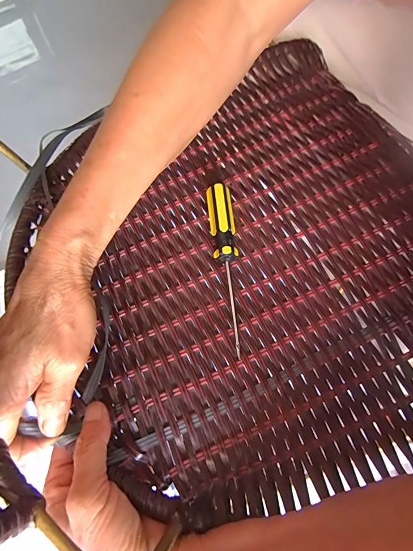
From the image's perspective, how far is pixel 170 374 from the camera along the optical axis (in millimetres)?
225

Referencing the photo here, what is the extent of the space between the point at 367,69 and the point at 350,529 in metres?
0.459

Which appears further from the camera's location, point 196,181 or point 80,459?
point 196,181

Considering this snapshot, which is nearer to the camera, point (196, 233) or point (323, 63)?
point (196, 233)

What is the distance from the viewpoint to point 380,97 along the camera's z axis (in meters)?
0.401

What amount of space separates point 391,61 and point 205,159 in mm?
270

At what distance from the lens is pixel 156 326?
243 mm

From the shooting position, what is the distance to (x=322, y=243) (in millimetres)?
268

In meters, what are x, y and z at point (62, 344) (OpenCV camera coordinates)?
(-0.079, 0.038, 0.174)

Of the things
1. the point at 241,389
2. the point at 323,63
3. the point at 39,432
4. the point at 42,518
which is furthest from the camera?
the point at 323,63

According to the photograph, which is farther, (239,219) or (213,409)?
(239,219)

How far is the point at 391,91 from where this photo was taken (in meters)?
0.395

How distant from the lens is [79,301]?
184 millimetres

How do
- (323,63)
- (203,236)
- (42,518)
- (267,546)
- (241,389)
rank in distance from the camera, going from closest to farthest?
(42,518) < (267,546) < (241,389) < (203,236) < (323,63)

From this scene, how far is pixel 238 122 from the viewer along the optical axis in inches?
12.82

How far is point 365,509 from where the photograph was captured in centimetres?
16.0

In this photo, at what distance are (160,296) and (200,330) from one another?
43 millimetres

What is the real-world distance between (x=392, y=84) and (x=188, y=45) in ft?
1.021

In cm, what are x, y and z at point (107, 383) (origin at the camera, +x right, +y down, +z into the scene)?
(-6.9, 7.5, 22.0)

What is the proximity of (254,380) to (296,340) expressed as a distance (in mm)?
43

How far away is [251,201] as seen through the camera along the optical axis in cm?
28.9

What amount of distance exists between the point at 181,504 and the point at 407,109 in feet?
1.530

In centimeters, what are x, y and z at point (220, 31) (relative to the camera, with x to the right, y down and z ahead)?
(0.9, -15.6, 21.2)
